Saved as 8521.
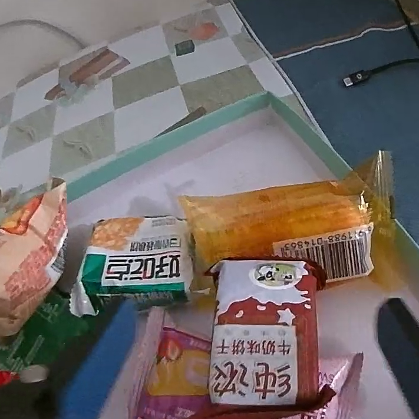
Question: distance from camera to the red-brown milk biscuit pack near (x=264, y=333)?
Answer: About 13.0 centimeters from the camera.

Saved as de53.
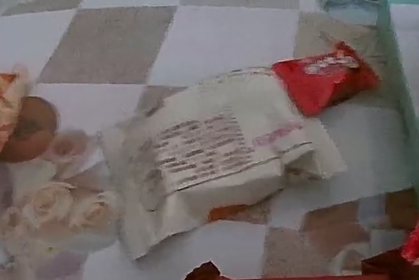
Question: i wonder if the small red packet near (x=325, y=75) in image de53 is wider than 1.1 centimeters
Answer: Yes.

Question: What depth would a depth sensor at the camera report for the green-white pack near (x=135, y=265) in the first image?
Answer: Close to 18.3 centimeters.

